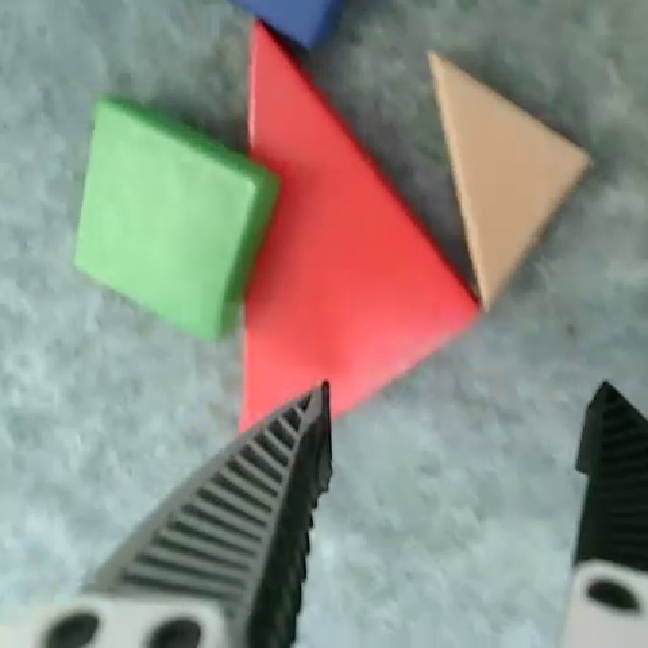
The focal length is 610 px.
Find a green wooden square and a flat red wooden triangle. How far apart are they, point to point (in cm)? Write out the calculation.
Green wooden square: at (169, 218), depth ≈ 13.7 cm
Flat red wooden triangle: at (331, 299), depth ≈ 14.9 cm
Difference in the image plane ≈ 3.9 cm
Depth difference = 14.9 − 13.7 = 1.2 cm
Total distance = √(difference in the image plane² + depth difference²) = √(3.9² + 1.2²) = 4.1 cm
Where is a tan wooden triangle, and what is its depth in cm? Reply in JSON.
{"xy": [505, 162], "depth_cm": 12.7}
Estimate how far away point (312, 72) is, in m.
0.133
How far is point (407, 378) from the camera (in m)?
0.145
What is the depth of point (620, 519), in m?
0.086
